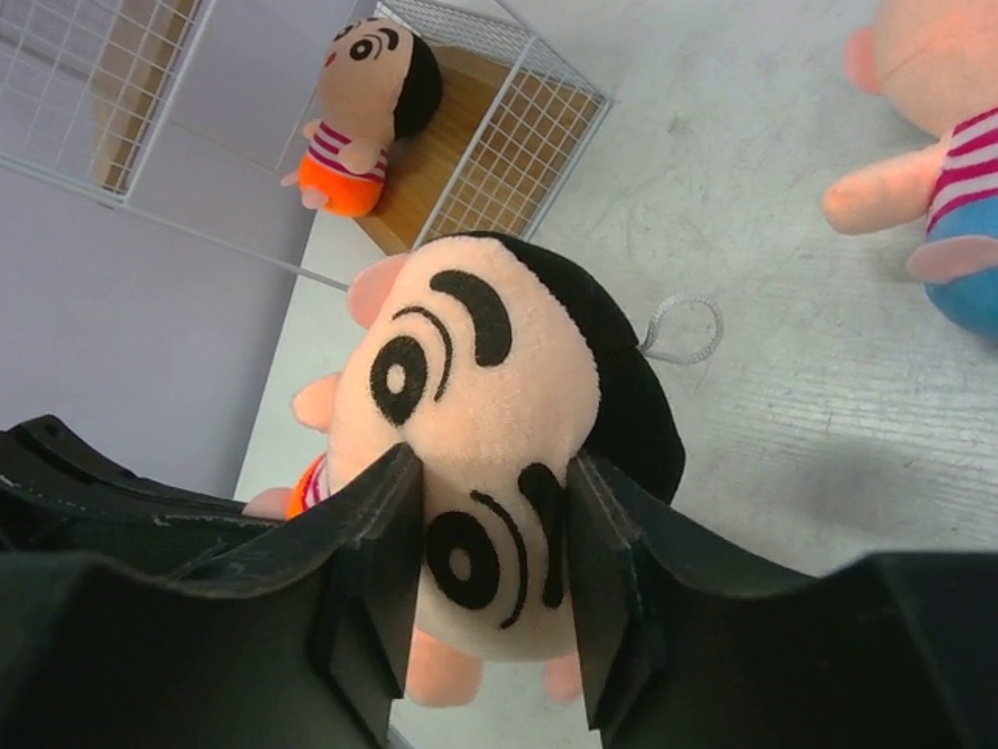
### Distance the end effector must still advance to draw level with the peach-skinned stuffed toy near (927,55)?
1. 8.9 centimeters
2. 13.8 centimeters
2.

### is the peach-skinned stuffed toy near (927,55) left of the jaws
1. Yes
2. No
2.

